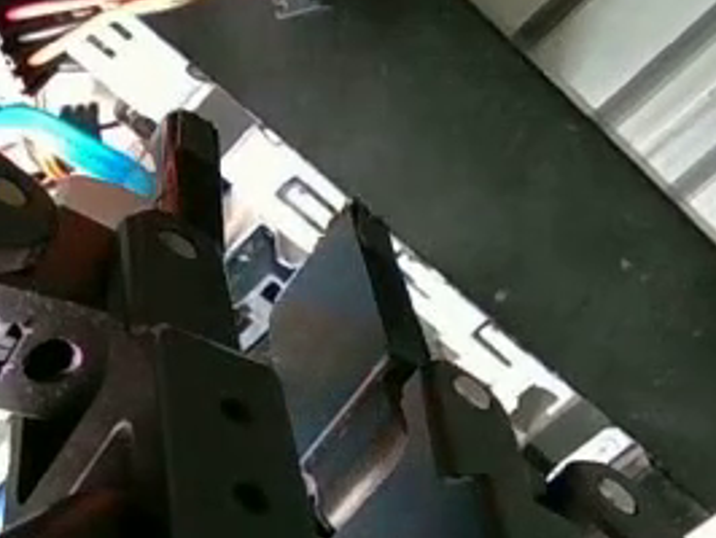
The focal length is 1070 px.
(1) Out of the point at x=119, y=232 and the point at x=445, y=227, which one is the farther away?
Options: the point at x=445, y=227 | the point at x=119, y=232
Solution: the point at x=445, y=227
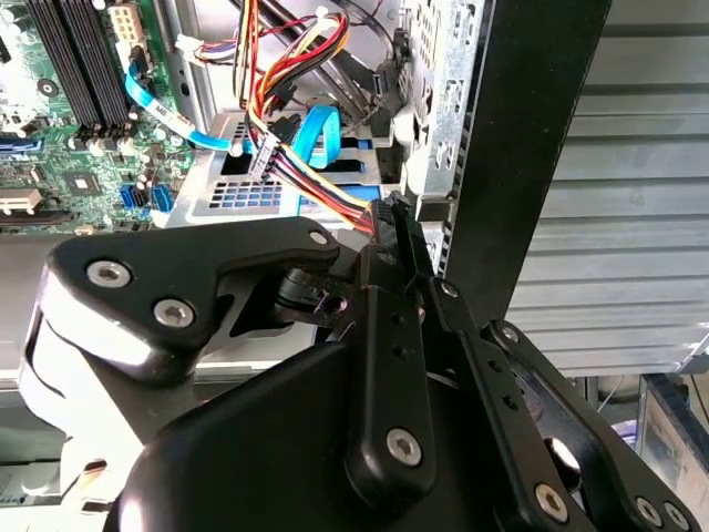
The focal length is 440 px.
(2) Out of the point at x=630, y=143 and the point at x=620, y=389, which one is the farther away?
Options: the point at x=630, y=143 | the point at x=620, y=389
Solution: the point at x=620, y=389
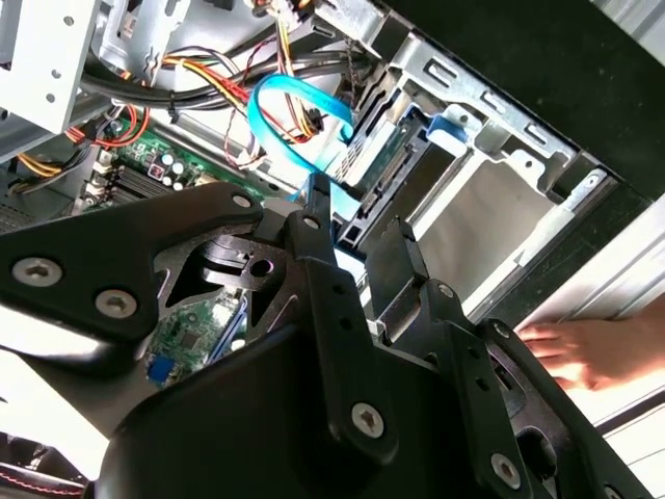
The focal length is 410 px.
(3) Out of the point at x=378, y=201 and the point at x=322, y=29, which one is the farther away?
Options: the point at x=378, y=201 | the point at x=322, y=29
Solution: the point at x=322, y=29
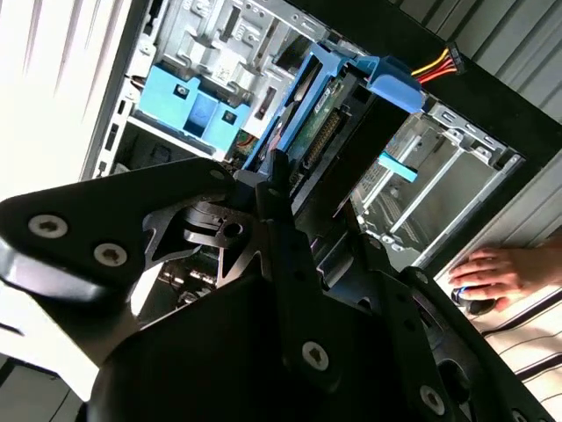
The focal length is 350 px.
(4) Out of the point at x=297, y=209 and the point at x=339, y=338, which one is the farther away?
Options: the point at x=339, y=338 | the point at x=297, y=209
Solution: the point at x=297, y=209
